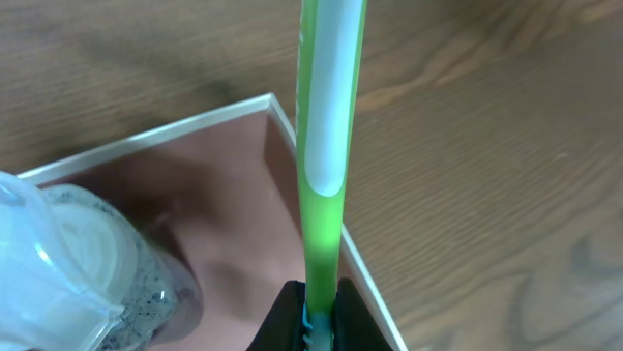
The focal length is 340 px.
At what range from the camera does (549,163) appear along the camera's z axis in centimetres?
31.3

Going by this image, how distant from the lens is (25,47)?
266 millimetres

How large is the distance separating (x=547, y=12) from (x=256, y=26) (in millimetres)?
338

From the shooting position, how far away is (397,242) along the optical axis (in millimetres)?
261

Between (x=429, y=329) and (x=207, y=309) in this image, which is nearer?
(x=207, y=309)

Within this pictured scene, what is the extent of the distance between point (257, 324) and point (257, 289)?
2.3cm

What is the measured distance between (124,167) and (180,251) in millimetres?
80

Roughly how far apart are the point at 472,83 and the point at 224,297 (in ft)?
0.975

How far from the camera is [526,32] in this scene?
1.213 ft

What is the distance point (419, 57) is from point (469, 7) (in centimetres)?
10.3

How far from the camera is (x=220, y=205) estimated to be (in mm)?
246

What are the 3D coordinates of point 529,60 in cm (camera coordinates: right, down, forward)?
(23.1, -12.2, 35.6)

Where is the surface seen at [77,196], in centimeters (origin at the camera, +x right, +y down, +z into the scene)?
(-9.7, 0.9, 13.7)

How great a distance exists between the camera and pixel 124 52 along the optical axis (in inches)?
10.99

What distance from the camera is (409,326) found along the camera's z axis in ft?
0.790

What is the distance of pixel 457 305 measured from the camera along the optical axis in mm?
252

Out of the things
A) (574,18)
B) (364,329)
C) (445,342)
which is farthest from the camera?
(574,18)

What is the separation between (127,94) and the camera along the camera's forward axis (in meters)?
0.266

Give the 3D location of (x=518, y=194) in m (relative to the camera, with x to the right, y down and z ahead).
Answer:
(0.183, 0.016, 0.295)

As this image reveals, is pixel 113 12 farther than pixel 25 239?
Yes

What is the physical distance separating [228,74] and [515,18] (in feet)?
1.065

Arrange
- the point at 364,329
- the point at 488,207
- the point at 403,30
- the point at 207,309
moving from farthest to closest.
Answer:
the point at 403,30, the point at 488,207, the point at 207,309, the point at 364,329

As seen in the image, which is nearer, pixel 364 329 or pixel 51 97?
pixel 364 329
